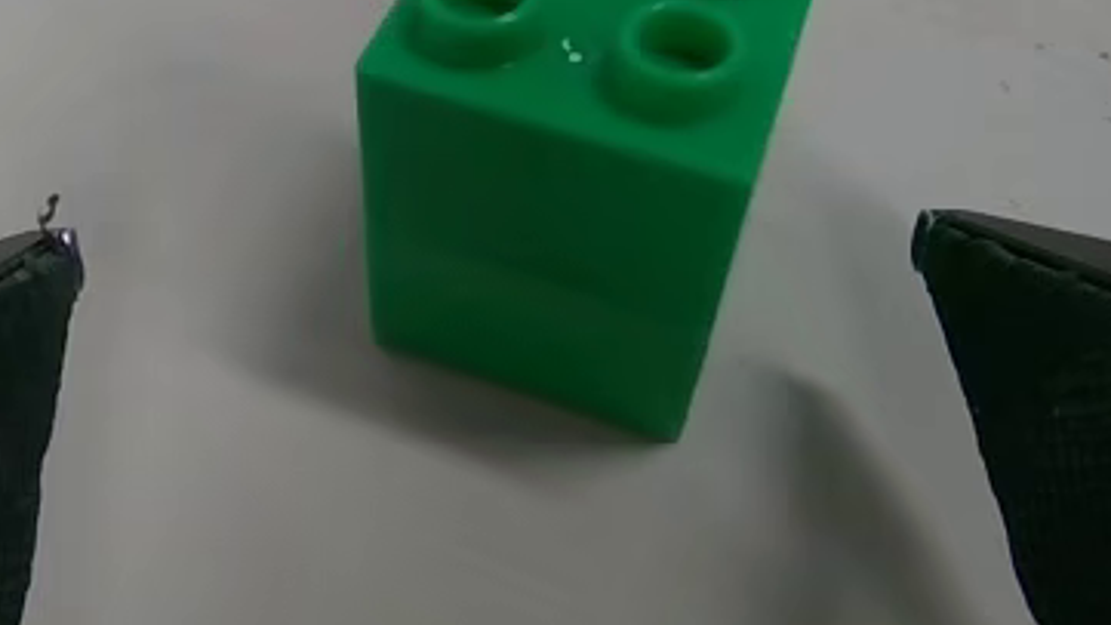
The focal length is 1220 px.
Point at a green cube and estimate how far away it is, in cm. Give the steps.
Pixel: (595, 133)
Endpoints: (358, 61), (757, 180)
Size in pixels = √((757 − 358)² + (180 − 61)²) = 416 px
Real size ≈ 3.1 cm
Depth = focal length × real size ÷ size in pixels = 1220 × 3.1 ÷ 416 = 9.1 cm
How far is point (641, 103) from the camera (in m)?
0.089
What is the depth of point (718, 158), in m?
0.087
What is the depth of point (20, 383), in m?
0.087
